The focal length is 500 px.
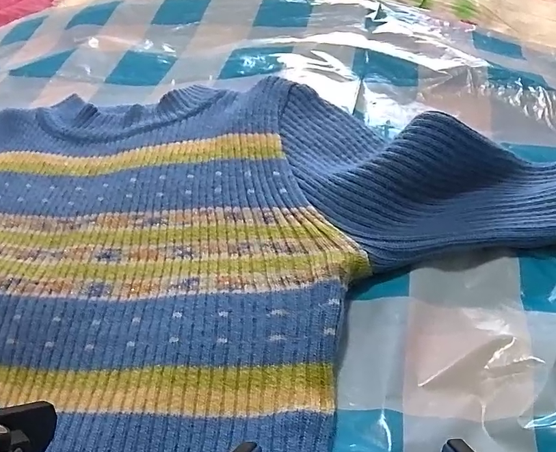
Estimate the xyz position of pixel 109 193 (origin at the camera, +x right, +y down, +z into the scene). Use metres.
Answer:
(-0.100, -0.022, 0.294)

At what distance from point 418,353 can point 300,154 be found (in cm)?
14.3

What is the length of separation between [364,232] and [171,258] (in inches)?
3.75

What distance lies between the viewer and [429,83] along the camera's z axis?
380mm

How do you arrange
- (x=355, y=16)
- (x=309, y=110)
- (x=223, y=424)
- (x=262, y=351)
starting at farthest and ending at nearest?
(x=355, y=16), (x=309, y=110), (x=262, y=351), (x=223, y=424)

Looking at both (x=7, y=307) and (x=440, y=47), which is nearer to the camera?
(x=7, y=307)

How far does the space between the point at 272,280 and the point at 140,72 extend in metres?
0.303

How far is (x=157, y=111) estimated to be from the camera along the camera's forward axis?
0.363 meters

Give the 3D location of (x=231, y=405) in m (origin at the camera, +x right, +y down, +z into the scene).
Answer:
(-0.019, 0.068, 0.186)

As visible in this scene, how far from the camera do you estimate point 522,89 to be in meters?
0.358

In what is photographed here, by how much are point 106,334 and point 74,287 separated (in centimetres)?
3.7

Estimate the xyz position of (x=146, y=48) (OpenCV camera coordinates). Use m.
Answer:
(-0.134, -0.181, 0.480)

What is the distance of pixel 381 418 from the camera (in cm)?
18.0

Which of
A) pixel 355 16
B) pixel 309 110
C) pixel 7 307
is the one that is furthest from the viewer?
pixel 355 16

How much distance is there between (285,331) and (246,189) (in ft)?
0.322

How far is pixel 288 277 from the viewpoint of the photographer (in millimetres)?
229

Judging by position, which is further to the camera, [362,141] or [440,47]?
[440,47]

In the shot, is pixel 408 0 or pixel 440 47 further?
pixel 408 0

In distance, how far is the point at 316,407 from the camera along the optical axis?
0.179 m

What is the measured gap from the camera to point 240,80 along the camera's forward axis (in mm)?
409

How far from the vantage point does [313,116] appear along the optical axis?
328mm

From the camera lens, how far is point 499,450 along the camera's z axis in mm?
163

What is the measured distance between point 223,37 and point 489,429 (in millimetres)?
429
